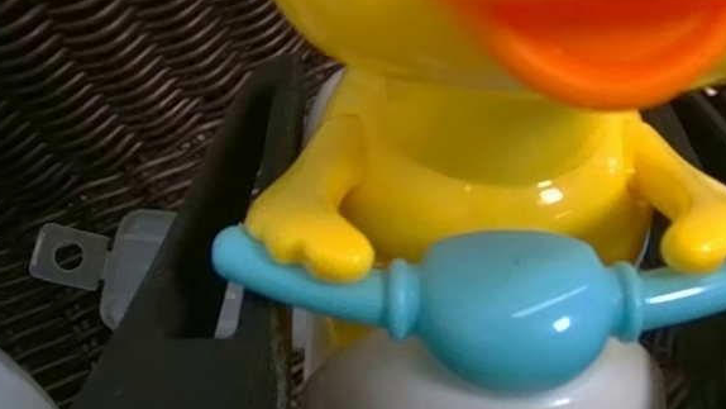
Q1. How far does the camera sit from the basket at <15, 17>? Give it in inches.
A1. 8 in.

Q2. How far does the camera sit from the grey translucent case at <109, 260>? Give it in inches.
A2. 10 in.

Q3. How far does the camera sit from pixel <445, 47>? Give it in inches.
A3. 3 in.

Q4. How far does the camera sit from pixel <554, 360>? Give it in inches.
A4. 3 in.

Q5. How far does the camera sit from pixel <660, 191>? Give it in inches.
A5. 4 in.

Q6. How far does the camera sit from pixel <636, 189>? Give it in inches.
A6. 4 in.

